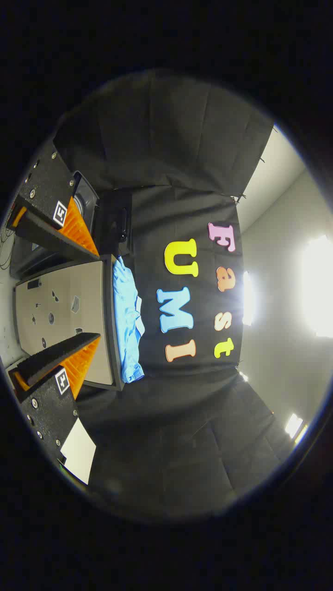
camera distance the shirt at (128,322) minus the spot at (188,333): -27.5 in
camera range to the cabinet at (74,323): 15.3 in
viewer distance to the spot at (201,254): 47.7 in
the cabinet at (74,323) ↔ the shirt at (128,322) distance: 8.3 in
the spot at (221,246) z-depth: 48.0 in
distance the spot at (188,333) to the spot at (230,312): 20.4 in
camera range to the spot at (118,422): 28.8 in
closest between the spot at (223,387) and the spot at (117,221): The spot at (117,221)
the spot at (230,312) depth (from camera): 50.5 in
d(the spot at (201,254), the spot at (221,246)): 10.2 in
